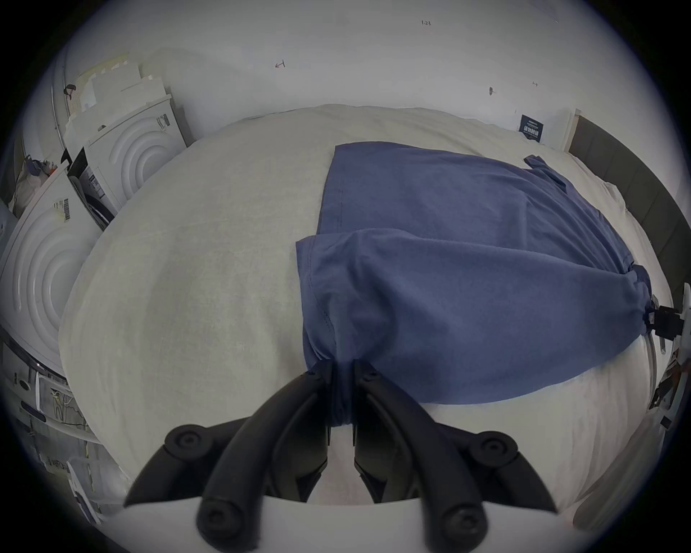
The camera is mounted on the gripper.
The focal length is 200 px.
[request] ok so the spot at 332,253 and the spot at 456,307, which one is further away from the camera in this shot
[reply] My answer is the spot at 332,253.
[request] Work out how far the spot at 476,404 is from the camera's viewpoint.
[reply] Approximately 10.7 cm.
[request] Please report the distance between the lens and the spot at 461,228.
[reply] 18.2 cm.
